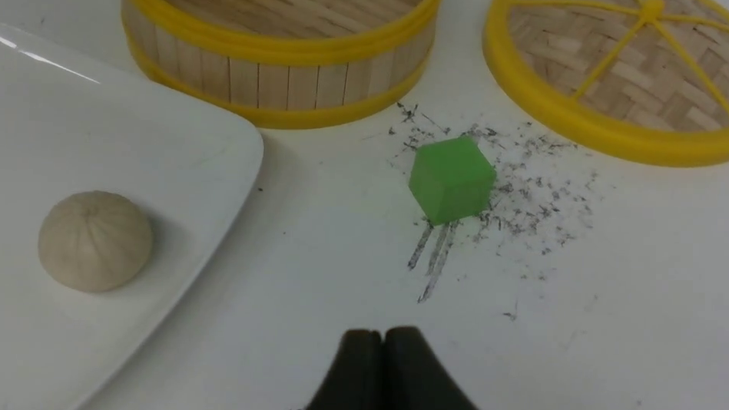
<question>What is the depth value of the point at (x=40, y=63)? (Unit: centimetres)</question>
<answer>44.8</answer>
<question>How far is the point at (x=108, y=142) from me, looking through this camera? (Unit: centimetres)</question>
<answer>41.4</answer>
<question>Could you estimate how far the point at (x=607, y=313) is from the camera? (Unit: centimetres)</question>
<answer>38.1</answer>
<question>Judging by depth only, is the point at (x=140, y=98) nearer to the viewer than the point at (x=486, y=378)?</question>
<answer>No.</answer>
